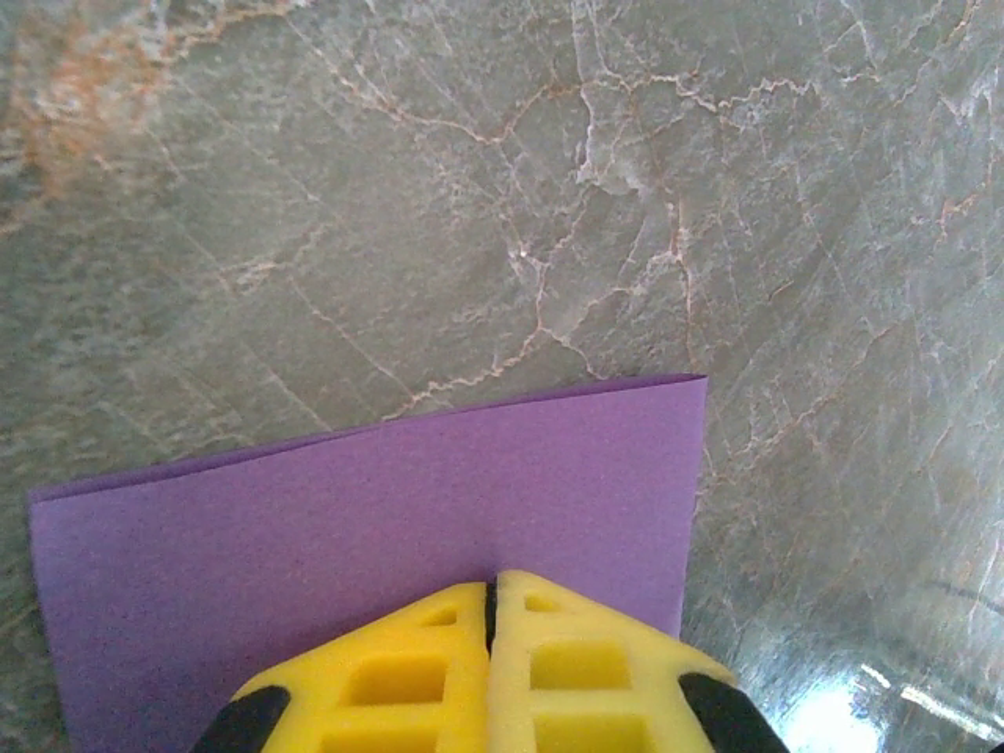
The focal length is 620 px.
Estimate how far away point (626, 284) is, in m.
0.100
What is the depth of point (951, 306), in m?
0.179
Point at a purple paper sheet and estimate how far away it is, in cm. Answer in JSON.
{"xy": [190, 573], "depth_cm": 6.7}
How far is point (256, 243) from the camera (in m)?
0.067
